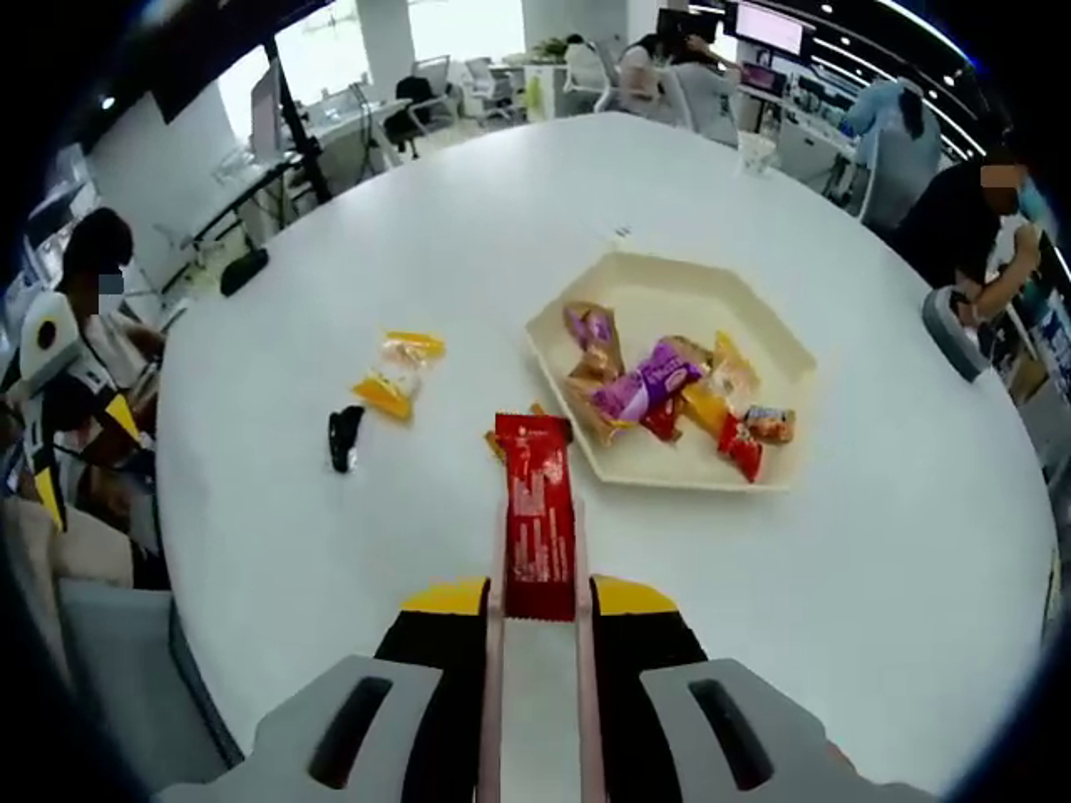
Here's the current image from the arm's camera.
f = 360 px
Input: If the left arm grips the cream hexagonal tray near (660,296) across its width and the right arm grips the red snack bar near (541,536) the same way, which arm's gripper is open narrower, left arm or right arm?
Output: right arm
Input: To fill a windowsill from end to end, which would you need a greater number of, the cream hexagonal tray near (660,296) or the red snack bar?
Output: the red snack bar
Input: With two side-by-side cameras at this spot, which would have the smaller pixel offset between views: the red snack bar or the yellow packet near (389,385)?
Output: the yellow packet
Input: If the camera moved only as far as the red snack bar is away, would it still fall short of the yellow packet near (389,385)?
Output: yes
